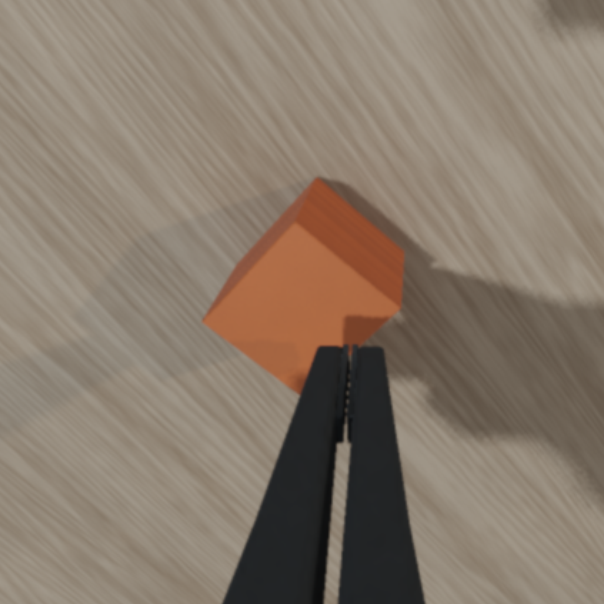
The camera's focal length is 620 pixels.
How far must you still advance to be level with the block at (309, 286)?
1.7 centimeters
How far must you still advance to be level with the spot at pixel (554, 424)?
3.9 centimeters
Left/right offset of the block at (309, 286) with respect to the end effector?
1.2 centimeters left
To get my fingers lined up with the spot at pixel (554, 424), which way and how far do I move sideways?
7.1 centimeters right
